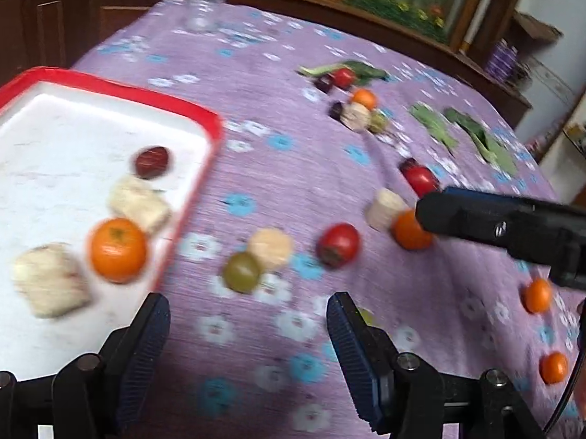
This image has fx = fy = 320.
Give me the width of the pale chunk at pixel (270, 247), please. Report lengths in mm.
29 mm
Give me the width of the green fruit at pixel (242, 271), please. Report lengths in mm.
23 mm
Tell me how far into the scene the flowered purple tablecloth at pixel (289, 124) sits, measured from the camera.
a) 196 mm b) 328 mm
b
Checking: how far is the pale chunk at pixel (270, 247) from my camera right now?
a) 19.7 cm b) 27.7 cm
a
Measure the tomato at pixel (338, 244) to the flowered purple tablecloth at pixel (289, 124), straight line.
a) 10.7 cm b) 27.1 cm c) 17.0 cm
c
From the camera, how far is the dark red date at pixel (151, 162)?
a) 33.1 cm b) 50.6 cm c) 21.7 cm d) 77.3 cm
c
